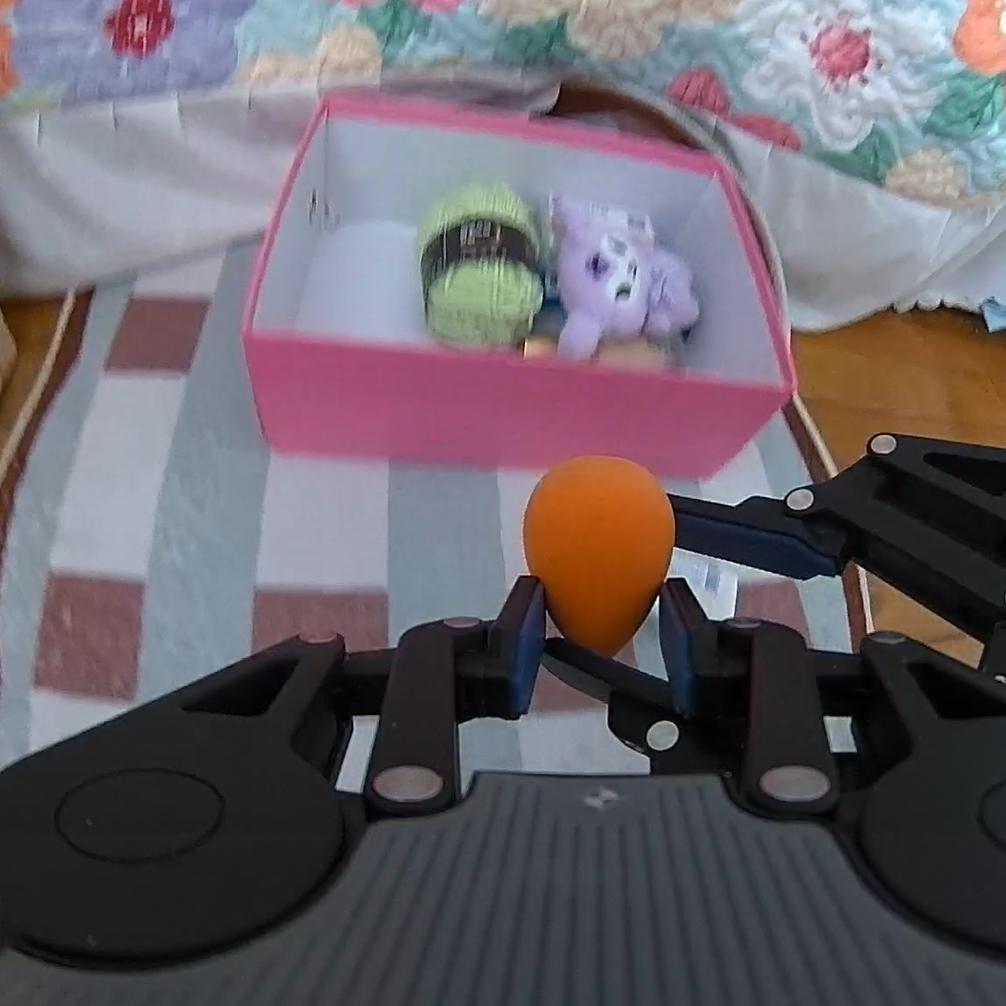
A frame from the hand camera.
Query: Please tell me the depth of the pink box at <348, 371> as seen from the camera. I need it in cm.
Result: 29.0 cm.
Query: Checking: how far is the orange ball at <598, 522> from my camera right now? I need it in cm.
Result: 14.8 cm.
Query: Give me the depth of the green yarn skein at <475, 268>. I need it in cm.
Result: 36.7 cm.
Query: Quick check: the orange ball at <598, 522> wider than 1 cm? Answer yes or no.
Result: Yes.
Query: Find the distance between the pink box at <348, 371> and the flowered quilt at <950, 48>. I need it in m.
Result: 0.404 m.
